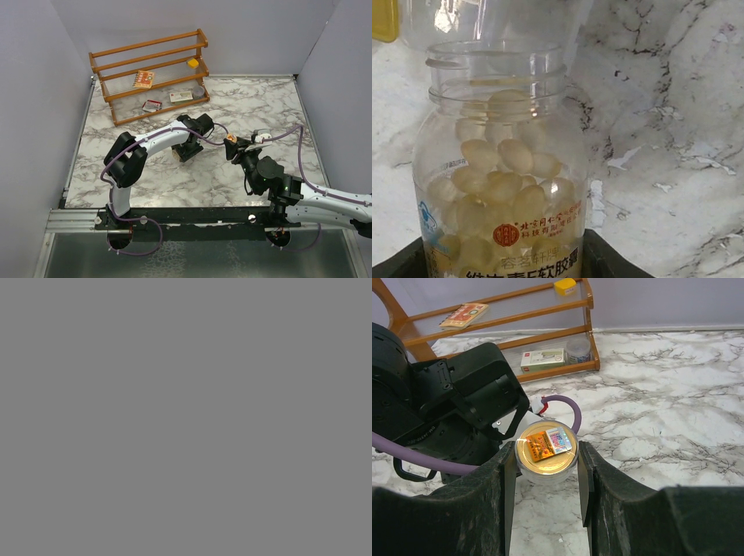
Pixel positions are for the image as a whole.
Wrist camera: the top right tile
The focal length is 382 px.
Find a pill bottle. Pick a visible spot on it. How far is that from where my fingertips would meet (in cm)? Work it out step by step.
Where the fingertips would meet: pixel (509, 236), depth ≈ 14.9 cm
Pill bottle: pixel (505, 243), depth ≈ 10.0 cm
Ahead = object depth − fingertip depth = 10.0 − 14.9 = -4.9 cm
Right of the fingertips ≈ 0.1 cm
Down from the fingertips ≈ -0.4 cm
Total distance = √(ahead² + right² + down²) = √((-4.9)² + 0.1² + (-0.4)²) = 4.9 cm
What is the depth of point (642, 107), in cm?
15.4
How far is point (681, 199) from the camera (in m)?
0.185
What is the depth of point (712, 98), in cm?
14.4
